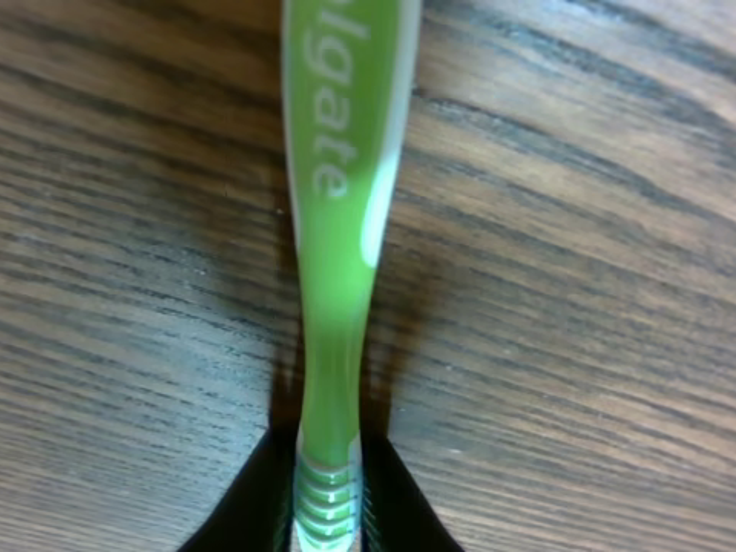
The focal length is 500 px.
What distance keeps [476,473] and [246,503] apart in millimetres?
54

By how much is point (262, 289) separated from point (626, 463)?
0.256 ft

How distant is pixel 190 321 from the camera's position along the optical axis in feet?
0.26

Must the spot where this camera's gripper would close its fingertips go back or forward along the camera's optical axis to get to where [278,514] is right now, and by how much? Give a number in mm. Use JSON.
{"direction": "back", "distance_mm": 26}

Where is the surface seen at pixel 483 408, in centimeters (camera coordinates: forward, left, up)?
(9.0, -2.0, -2.4)

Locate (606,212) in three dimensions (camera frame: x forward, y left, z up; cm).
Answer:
(6.9, -3.2, 0.8)

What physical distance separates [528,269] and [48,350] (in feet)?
0.26

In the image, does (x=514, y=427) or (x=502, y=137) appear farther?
(x=514, y=427)

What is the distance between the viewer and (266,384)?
0.282 ft

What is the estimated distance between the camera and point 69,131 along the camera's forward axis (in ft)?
0.20

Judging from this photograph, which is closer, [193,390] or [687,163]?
[687,163]

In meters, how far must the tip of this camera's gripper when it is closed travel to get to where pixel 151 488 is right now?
0.04

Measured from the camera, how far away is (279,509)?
0.07 meters

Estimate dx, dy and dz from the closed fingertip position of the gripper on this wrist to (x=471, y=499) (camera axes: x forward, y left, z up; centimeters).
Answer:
(1.1, -3.1, -1.3)

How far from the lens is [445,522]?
0.11 meters

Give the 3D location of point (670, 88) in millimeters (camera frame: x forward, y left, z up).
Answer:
(60, -35, 22)

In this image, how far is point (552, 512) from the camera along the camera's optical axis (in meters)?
0.11

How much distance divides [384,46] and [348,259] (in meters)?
0.03

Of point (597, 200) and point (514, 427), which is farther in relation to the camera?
point (514, 427)

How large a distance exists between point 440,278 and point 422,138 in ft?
0.07

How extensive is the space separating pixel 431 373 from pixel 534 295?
0.02m

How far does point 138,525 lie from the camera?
11.1cm

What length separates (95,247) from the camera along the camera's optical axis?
0.07 m

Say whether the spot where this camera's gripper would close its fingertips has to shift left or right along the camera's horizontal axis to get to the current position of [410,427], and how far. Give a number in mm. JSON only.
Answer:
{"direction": "right", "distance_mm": 17}

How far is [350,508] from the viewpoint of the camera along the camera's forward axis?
0.09 m
